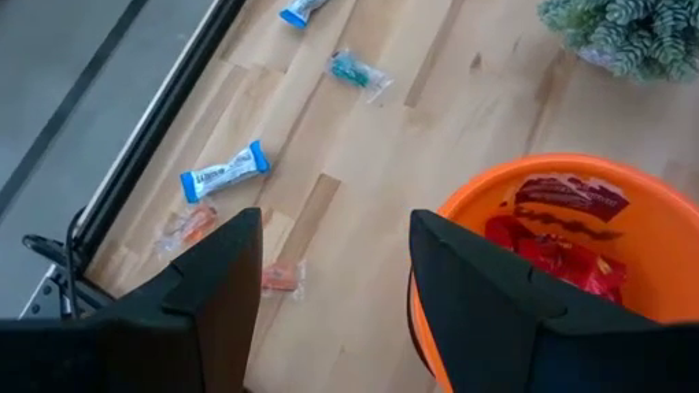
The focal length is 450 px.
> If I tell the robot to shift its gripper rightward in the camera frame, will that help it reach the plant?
yes
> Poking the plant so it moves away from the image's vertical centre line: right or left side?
left
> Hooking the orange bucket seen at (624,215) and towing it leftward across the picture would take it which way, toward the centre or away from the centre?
toward the centre
